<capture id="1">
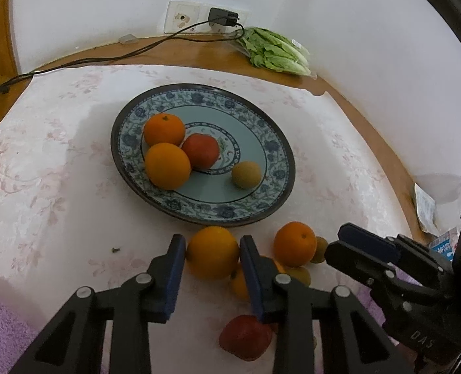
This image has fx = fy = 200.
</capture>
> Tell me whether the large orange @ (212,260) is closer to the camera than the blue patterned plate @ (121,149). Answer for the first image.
yes
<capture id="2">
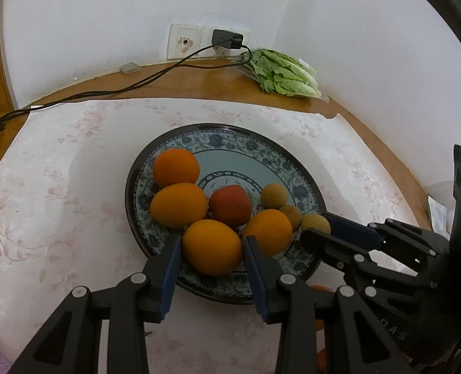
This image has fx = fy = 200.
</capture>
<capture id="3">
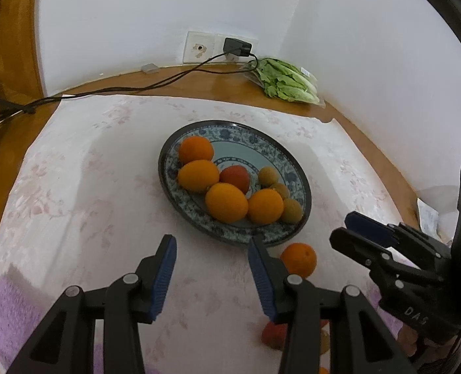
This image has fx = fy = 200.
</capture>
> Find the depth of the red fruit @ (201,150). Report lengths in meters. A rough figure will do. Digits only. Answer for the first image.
0.15
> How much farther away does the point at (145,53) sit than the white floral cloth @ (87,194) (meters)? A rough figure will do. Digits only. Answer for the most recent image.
0.18
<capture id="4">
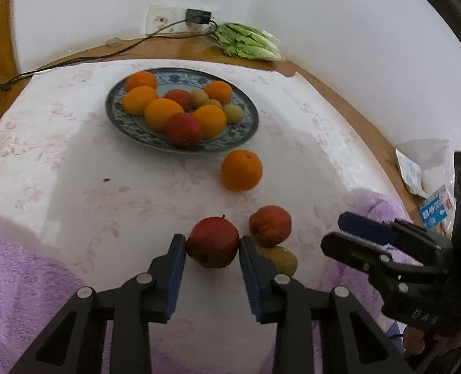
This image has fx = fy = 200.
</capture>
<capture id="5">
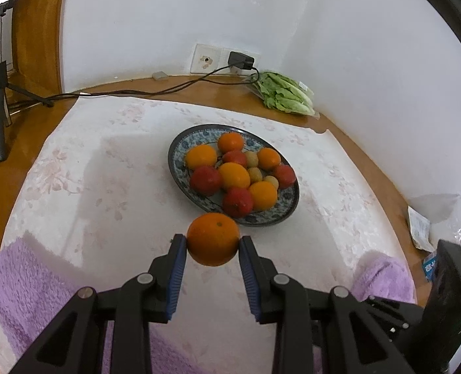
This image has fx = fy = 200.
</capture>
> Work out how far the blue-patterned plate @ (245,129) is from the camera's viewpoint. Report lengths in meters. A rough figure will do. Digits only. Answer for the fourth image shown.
0.22
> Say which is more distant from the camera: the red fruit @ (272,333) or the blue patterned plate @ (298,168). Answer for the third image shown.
blue patterned plate
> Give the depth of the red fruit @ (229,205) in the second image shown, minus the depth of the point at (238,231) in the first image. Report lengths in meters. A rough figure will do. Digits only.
-0.02
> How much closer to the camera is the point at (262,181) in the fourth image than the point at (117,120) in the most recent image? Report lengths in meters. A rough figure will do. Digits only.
0.07
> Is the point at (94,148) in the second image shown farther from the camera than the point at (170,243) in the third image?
yes
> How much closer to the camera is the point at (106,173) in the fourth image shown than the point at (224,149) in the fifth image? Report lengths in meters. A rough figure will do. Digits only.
0.12
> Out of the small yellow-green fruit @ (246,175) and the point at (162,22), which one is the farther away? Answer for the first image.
point at (162,22)
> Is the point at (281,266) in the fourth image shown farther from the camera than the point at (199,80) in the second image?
no
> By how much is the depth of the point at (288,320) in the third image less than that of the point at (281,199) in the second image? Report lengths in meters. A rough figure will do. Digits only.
0.10
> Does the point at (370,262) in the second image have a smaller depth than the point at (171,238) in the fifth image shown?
yes
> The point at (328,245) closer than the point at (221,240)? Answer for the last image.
no
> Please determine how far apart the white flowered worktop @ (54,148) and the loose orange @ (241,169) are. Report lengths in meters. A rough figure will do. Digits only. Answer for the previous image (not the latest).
0.18
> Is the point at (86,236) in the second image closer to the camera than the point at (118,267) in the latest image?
yes
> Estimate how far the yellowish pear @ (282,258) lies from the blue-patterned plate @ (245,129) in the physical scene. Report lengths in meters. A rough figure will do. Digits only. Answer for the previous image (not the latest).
0.14
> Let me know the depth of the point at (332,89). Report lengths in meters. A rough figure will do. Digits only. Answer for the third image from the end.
0.57
